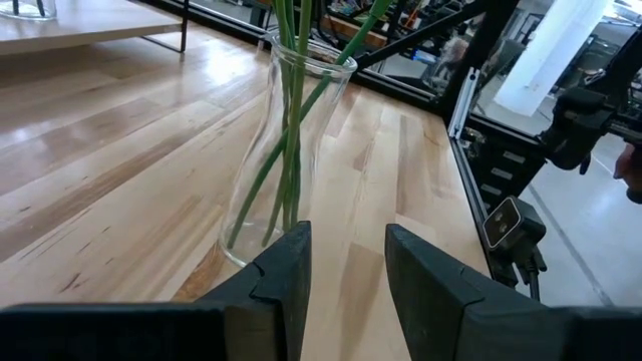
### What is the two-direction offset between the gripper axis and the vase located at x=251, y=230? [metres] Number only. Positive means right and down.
(-0.058, 0.047)

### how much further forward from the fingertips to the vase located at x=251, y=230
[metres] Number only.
0.094

